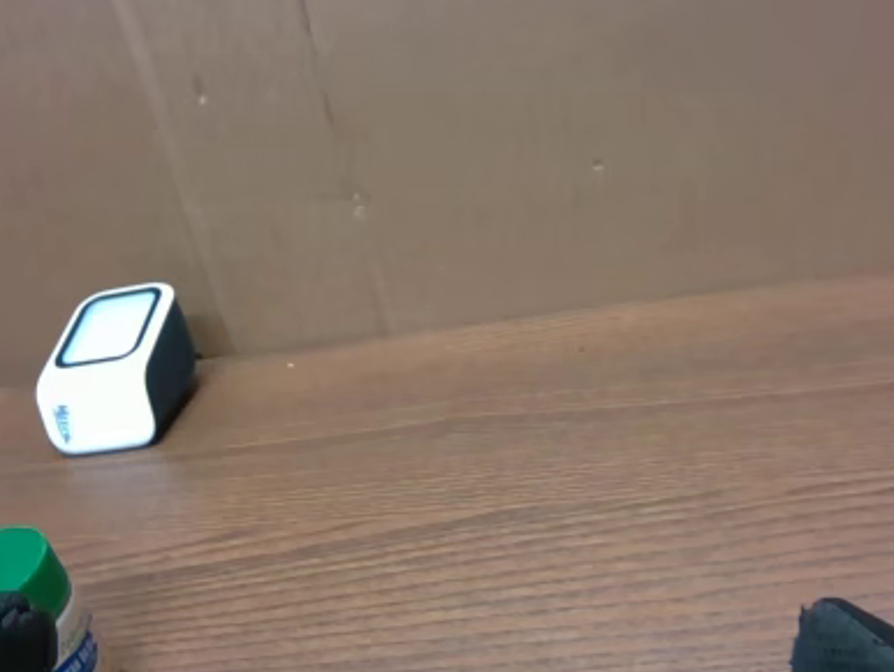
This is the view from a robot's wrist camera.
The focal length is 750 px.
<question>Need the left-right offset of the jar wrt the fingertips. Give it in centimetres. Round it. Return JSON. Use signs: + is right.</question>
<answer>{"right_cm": -18}</answer>
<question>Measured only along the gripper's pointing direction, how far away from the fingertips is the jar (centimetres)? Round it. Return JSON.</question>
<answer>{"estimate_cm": 18}</answer>
